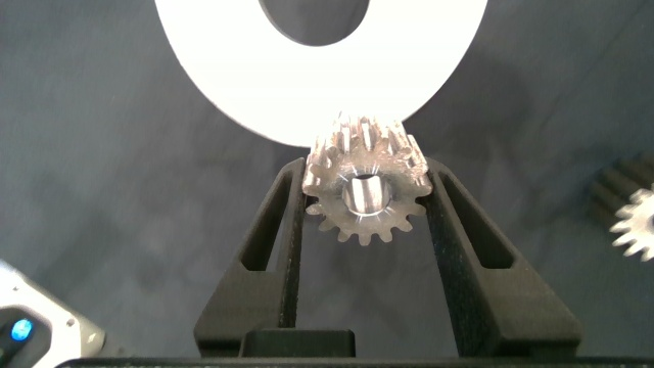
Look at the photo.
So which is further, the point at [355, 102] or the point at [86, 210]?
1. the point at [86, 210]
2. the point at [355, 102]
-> 1
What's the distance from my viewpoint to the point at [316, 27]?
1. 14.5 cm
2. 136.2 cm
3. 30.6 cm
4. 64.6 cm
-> 1
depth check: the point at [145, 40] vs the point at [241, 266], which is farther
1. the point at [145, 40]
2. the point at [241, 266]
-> 1
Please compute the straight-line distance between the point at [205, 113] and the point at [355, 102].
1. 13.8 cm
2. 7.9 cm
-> 2
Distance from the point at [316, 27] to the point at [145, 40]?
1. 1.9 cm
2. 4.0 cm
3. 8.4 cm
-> 3
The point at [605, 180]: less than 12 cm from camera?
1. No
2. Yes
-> 1
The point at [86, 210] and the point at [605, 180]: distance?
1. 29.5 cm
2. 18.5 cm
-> 1
